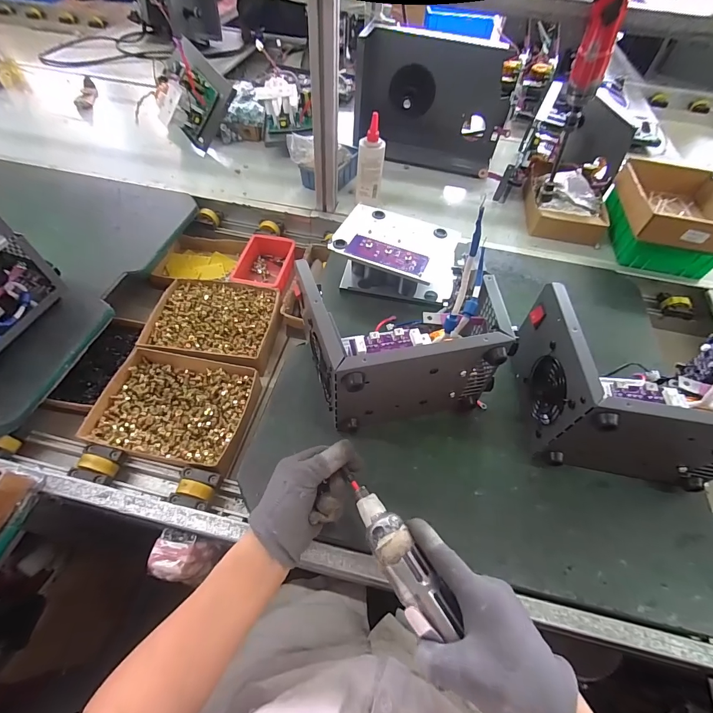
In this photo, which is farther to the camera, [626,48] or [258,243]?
[626,48]

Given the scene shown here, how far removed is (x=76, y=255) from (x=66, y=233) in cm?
11.1

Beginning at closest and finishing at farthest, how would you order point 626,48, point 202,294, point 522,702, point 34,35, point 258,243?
1. point 522,702
2. point 202,294
3. point 258,243
4. point 626,48
5. point 34,35

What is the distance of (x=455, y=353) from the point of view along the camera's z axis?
1.331 feet

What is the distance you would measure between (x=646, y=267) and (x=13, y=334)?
1103 millimetres

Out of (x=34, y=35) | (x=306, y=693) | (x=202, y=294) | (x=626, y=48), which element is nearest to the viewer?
(x=306, y=693)

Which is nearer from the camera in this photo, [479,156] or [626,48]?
[479,156]

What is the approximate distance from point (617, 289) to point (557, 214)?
191 mm

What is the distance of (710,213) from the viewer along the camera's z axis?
702mm

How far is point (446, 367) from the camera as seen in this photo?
0.422m

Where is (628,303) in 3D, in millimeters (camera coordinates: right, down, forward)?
(491, -95, 650)

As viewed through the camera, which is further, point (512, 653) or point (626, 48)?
point (626, 48)

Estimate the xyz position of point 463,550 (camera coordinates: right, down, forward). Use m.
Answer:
(0.124, 0.225, 0.418)

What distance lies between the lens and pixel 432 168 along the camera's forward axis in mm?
922

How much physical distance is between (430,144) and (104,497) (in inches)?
37.85

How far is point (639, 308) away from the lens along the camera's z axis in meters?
0.642

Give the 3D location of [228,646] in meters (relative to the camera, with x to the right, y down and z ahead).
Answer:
(-0.113, 0.255, 0.317)

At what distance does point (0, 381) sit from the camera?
52.0 centimetres

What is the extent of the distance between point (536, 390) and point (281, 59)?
141.6 cm

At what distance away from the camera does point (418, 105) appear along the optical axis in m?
0.832

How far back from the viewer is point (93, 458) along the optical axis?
1.586 feet

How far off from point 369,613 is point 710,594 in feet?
1.295

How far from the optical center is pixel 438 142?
892 mm
